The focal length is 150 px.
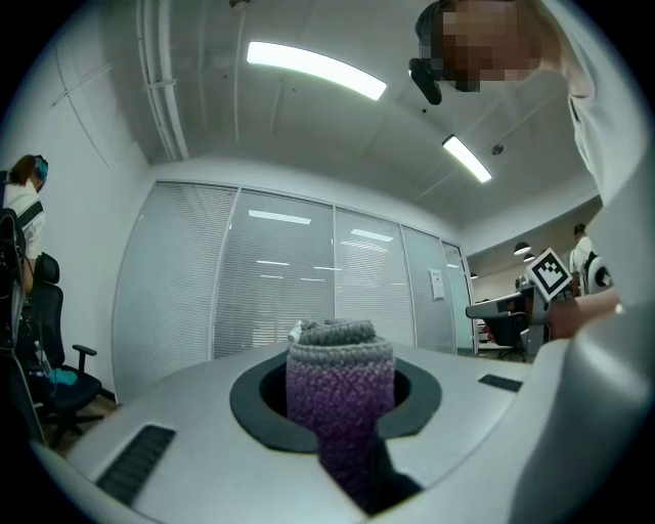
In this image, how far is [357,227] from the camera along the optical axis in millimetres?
1868

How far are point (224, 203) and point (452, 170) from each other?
3798mm

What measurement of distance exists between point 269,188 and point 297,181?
366mm

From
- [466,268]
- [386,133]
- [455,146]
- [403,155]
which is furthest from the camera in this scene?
[466,268]

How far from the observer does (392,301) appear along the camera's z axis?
67.86 inches

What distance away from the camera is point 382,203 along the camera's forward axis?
7.210 ft

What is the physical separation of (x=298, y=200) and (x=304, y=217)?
238mm

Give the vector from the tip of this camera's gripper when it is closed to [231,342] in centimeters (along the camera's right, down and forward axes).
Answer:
(-80.7, 61.9, 94.0)

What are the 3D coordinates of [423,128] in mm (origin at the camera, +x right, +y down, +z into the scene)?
(1442, -2041, 1734)

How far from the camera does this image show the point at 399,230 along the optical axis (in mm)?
2149

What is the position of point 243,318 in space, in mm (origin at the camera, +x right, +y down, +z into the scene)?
(-722, 490, 1144)

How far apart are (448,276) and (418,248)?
0.882 metres

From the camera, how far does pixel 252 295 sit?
1.230m

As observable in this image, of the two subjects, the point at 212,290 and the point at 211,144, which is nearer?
the point at 212,290

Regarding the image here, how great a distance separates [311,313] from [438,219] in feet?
10.173

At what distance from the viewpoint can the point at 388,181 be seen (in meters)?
2.458

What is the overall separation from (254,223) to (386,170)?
250.3 cm

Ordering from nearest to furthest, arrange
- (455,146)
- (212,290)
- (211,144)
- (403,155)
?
(212,290)
(455,146)
(211,144)
(403,155)

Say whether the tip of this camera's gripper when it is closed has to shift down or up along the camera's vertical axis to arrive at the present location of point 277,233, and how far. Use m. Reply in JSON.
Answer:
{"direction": "up", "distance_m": 0.315}

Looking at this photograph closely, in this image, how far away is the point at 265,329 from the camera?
118.8 centimetres

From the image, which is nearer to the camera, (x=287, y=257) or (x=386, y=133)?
(x=287, y=257)

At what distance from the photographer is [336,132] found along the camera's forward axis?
77.45 inches

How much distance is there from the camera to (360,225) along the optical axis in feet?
6.221

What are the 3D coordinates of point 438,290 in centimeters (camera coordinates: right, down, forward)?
(170.1, 47.1, 211.1)

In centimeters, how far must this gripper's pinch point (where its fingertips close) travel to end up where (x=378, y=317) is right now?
167.1

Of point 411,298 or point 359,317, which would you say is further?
point 411,298

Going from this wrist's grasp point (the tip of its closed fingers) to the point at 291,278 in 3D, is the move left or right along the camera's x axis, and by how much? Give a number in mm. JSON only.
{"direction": "left", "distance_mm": 366}
